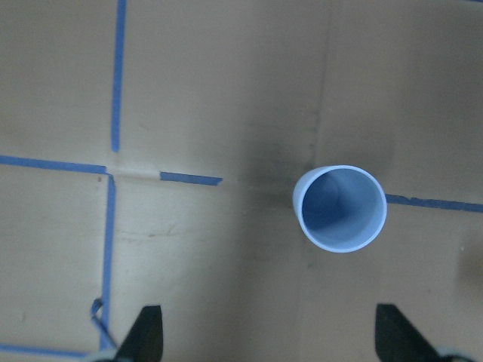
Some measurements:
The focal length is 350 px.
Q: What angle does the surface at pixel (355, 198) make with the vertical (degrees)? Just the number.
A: 6
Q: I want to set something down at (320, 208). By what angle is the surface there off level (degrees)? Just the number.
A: 3
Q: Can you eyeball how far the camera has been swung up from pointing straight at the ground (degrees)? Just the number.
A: 6
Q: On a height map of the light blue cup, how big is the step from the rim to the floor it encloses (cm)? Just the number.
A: 10.5
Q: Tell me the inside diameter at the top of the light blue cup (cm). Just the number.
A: 7.4
